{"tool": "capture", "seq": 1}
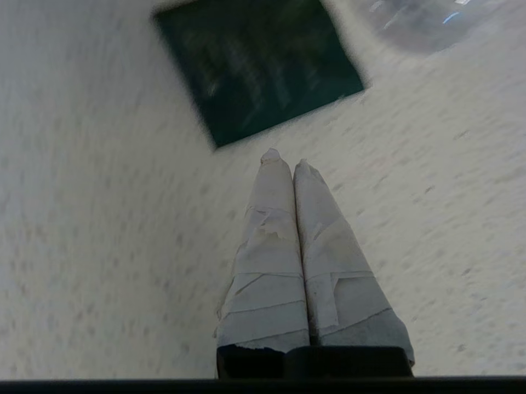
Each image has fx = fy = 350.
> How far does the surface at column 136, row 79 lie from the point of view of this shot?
around 16.9cm
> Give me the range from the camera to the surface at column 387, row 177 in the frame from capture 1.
around 17.7cm
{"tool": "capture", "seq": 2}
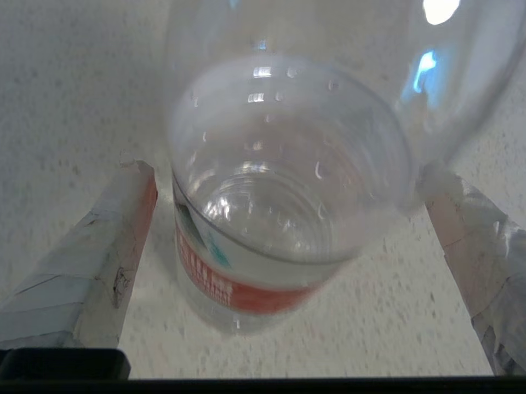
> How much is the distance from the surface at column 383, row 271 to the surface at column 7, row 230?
around 20.9cm
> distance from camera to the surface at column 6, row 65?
around 22.8cm
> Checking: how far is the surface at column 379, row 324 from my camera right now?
around 19.5cm
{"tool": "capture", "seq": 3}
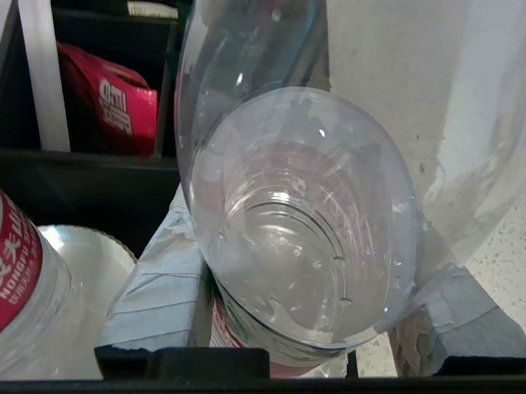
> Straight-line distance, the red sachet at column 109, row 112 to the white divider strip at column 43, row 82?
around 3.5cm
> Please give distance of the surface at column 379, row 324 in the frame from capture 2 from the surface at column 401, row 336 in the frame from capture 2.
around 1.4cm
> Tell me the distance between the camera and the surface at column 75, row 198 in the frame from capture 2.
around 19.6cm
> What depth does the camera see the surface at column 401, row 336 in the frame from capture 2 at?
around 19.3cm
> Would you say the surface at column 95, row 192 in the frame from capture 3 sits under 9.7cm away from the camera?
no
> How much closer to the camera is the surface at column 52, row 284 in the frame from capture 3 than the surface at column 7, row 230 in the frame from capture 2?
4.5cm
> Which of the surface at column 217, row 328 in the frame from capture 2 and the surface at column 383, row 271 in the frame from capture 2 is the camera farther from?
the surface at column 383, row 271 in the frame from capture 2
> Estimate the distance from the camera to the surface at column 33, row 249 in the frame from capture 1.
around 15.6cm
